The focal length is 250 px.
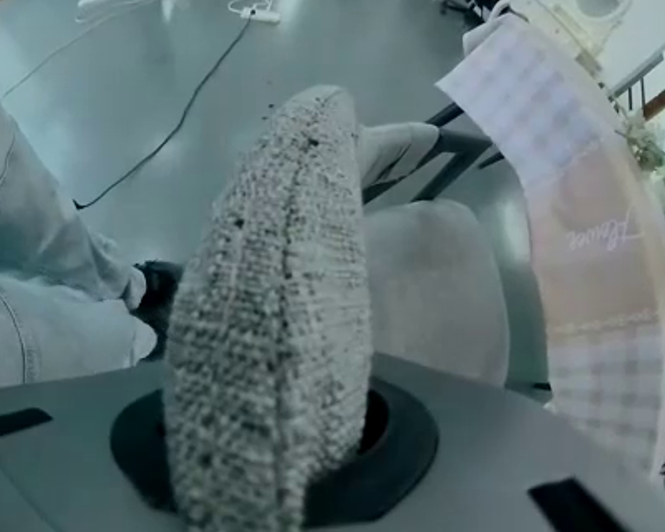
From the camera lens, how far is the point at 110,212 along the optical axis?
640 mm

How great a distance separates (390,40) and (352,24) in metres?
0.288

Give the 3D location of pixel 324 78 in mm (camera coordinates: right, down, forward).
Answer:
(-5, -922, 1041)

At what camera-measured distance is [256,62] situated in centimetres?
92.8

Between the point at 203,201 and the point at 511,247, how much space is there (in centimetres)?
149.6

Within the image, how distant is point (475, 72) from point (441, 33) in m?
1.933

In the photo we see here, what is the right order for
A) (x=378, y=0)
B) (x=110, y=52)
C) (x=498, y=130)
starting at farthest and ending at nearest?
(x=378, y=0)
(x=110, y=52)
(x=498, y=130)

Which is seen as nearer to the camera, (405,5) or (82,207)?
(82,207)

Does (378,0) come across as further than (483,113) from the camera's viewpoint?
Yes

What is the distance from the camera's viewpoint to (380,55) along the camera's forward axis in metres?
1.234

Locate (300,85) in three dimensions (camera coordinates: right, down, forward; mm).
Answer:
(-118, -843, 984)

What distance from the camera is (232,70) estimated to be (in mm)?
878

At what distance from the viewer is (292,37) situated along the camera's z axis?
103.8 cm

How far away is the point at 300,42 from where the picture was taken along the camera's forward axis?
1.048 m

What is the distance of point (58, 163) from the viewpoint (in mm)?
562

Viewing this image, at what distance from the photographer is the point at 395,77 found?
4.013 ft

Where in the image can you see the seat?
(440, 280)

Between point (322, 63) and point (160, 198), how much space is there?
3.507 ft
